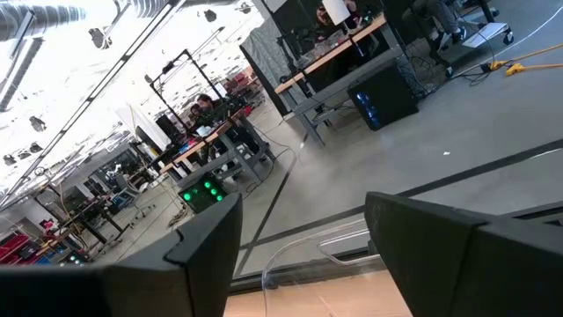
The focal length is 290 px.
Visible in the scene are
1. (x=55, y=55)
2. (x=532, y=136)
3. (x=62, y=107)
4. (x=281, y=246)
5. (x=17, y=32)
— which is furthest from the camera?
(x=62, y=107)

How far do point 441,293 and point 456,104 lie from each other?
2591 mm

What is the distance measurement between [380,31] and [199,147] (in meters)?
2.281

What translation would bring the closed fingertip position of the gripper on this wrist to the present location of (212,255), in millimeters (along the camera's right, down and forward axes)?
(-28, 6, -37)

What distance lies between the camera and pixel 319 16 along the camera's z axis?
9.126 ft

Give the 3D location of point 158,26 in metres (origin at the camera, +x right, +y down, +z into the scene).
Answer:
(-1.859, -1.991, 4.345)

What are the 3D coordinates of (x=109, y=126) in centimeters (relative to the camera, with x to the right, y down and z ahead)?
(-273.9, -49.7, 456.1)

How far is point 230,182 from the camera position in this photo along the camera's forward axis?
424.9 cm

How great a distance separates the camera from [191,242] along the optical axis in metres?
0.067

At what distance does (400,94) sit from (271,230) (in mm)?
1648

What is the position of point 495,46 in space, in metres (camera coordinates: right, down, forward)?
(1.941, -1.002, 2.560)

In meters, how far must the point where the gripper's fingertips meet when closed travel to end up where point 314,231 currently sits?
2.002

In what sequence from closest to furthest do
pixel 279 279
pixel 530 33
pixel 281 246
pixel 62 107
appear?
pixel 279 279 → pixel 281 246 → pixel 530 33 → pixel 62 107

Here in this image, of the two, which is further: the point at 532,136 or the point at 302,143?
the point at 302,143

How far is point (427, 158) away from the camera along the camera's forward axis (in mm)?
1902

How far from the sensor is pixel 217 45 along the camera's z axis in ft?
14.657

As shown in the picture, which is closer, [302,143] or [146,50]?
[302,143]

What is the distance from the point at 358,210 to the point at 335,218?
0.581ft

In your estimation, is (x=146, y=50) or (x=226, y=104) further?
(x=146, y=50)

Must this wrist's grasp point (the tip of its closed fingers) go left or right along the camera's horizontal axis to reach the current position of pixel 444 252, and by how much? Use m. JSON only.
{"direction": "right", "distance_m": 0.026}

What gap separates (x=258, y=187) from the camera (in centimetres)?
350.2

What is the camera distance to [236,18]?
457.6 cm

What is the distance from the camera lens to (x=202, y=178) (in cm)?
364.0

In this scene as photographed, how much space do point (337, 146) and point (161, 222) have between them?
2913 mm

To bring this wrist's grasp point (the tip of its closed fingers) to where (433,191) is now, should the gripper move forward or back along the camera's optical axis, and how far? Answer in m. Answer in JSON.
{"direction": "forward", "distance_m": 1.521}

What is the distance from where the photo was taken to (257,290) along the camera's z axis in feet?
1.387

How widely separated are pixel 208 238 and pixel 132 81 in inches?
201.49
